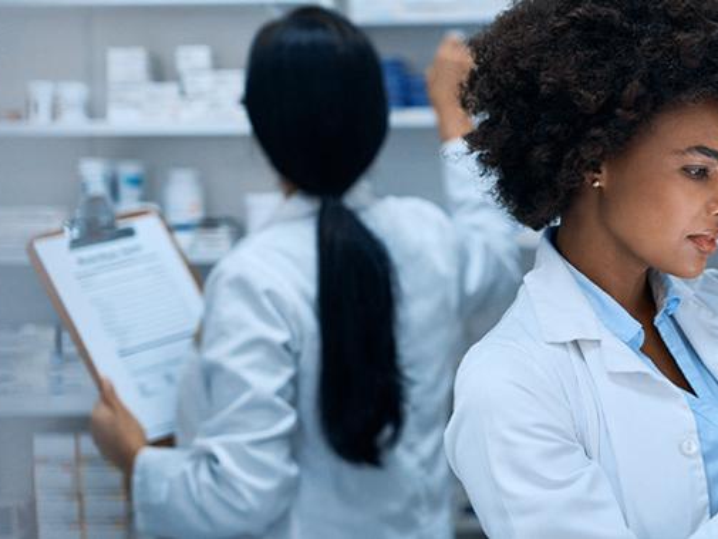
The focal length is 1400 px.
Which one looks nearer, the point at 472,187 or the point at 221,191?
the point at 472,187

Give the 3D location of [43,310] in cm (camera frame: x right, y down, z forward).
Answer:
(-57, 7, 257)

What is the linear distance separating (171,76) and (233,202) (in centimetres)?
43

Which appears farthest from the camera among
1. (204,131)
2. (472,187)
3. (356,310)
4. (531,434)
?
(204,131)

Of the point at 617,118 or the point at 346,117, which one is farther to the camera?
the point at 346,117

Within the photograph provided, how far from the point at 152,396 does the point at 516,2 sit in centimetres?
131

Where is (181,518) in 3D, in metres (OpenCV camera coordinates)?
(-0.31, 0.44, 2.52)

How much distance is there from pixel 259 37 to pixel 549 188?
3.47 feet

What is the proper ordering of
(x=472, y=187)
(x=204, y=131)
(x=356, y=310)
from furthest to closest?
(x=204, y=131) > (x=472, y=187) > (x=356, y=310)

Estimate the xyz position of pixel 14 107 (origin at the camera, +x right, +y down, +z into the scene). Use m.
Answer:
(-0.60, -0.28, 2.48)

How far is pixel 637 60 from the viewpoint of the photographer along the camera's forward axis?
1.45 meters

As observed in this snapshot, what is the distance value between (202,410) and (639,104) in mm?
1293

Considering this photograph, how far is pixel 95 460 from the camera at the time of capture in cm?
277

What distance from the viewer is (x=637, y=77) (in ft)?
4.73

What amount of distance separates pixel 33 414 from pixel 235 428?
0.39 meters

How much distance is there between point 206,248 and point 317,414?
1495mm

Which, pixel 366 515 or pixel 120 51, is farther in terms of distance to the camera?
pixel 120 51

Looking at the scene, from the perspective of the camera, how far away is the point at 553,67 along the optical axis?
1468 millimetres

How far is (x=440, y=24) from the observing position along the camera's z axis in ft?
13.1

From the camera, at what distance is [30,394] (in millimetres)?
2546

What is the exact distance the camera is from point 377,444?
8.17 ft

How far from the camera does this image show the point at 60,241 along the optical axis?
2543mm

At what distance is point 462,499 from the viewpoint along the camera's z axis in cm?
402
